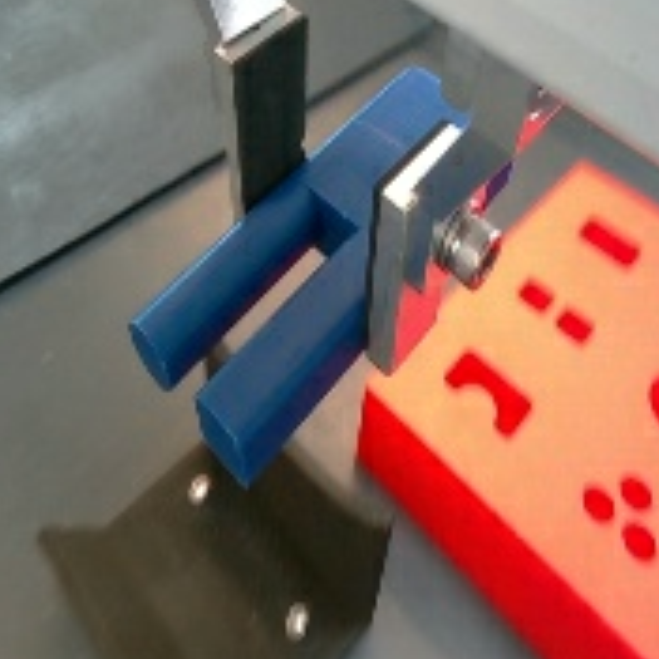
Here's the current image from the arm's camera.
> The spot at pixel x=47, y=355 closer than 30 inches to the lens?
Yes
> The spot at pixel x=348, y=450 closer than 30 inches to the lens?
Yes
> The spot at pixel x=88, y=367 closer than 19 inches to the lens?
Yes
